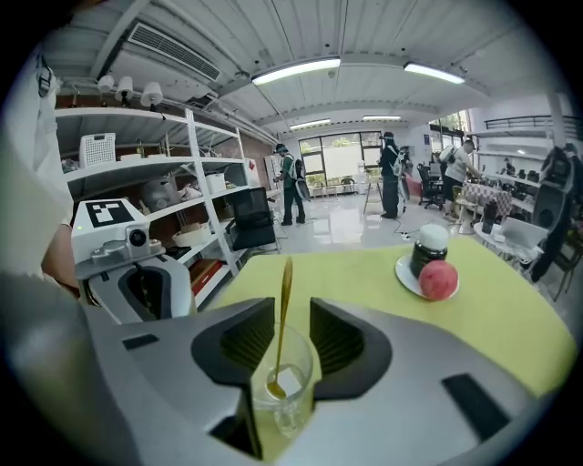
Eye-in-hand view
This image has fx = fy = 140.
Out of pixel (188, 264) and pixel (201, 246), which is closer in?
pixel (201, 246)
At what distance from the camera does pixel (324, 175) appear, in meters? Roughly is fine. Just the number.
4.2
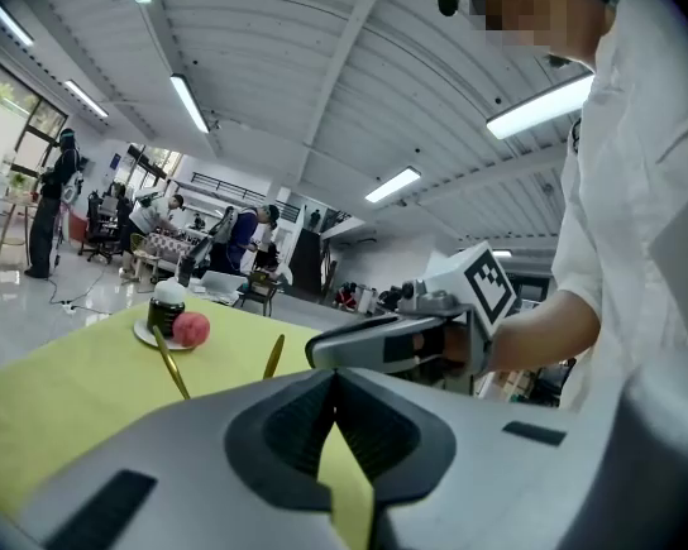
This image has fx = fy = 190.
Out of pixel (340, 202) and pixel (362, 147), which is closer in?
pixel (362, 147)
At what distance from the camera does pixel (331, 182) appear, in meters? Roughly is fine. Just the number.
3.3
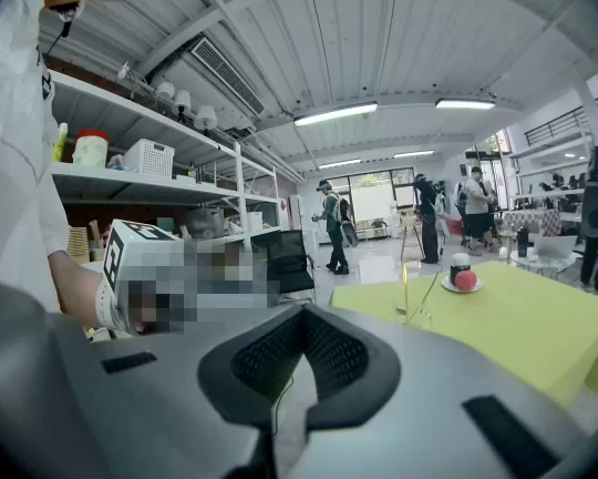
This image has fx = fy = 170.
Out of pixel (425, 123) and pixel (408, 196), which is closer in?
pixel (425, 123)
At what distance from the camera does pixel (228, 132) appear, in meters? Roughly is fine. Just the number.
2.0
